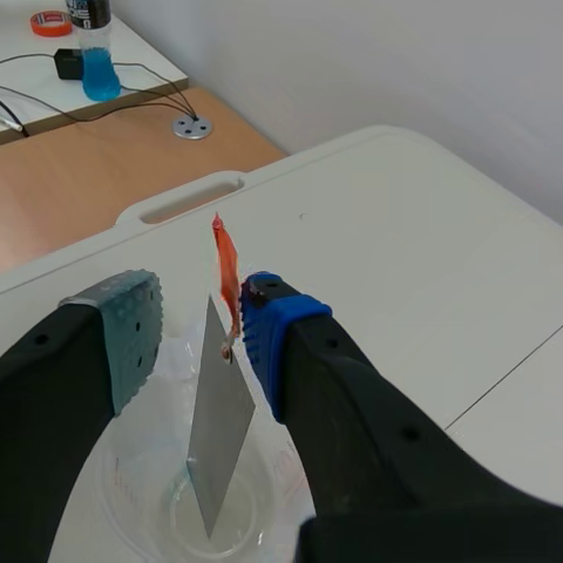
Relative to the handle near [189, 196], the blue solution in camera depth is farther.
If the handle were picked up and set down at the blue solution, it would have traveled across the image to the left.
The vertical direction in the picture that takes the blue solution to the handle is down.
